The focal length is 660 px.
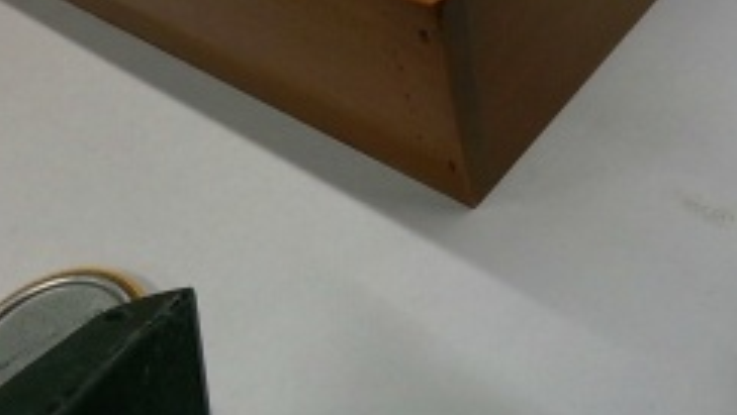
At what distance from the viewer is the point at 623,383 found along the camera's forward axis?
0.106 meters

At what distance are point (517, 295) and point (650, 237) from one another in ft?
0.094

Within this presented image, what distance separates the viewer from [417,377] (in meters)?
0.117

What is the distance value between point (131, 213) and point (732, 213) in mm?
132

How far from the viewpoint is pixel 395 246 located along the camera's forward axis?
0.136m

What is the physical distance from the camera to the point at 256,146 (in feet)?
0.544

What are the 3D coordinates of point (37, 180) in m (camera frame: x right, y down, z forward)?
(-0.082, -0.006, 0.179)

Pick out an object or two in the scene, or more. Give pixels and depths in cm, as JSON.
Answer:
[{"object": "disc", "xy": [19, 334], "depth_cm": 14.3}]

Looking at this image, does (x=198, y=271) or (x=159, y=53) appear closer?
(x=198, y=271)

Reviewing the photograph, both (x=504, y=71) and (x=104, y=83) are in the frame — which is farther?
(x=104, y=83)

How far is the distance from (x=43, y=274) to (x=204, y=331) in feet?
0.153

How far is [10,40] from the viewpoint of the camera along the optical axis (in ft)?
0.732

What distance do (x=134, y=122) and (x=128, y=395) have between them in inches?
4.87

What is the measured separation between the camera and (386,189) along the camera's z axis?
0.482 ft

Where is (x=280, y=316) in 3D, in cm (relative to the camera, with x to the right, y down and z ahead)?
(-1.7, 2.2, 13.3)

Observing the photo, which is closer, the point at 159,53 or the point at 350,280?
the point at 350,280

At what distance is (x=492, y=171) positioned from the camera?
135mm

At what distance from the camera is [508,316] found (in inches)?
4.71
